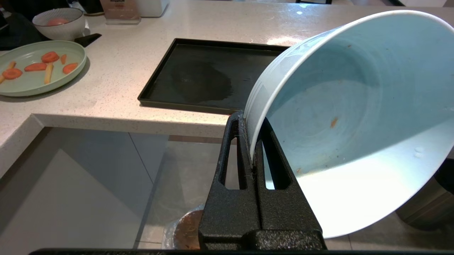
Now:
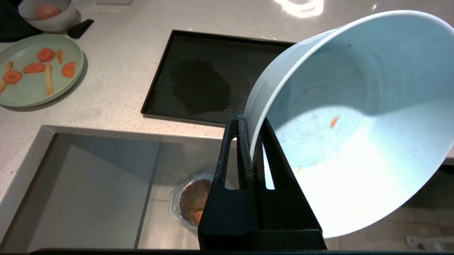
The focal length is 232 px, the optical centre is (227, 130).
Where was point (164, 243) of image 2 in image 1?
out of view
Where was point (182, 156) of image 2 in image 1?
[179, 192]
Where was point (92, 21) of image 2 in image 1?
[100, 35]
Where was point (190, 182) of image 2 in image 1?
[187, 214]
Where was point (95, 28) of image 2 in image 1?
[102, 40]
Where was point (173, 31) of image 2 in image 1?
[175, 39]
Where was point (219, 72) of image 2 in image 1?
[219, 70]
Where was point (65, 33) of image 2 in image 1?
[72, 41]
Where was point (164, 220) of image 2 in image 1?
out of view
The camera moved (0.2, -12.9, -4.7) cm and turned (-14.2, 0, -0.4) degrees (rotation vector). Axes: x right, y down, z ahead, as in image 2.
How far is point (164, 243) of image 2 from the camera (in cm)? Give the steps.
Same point in image 1: out of view, so can't triangulate
Depth ≈ 110.4 cm
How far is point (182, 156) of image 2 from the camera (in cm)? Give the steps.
Same point in image 1: (179, 192)
Lens distortion: small
Without the rotation = (179, 192) rotated by (14.2, 0, 0.4) degrees = (180, 133)
Disparity in y = 133 - 156 = -23 px
Pixels from centre = 133 - 130 = 3 px
Depth = (focal length * move down - pixels from centre * move ahead) / disparity = (232 * (-12.9) - 3 * (-4.7)) / (-23) = (-2992.8 - (-14.1)) / (-23) = -2978.7 / (-23) = 129.5 cm
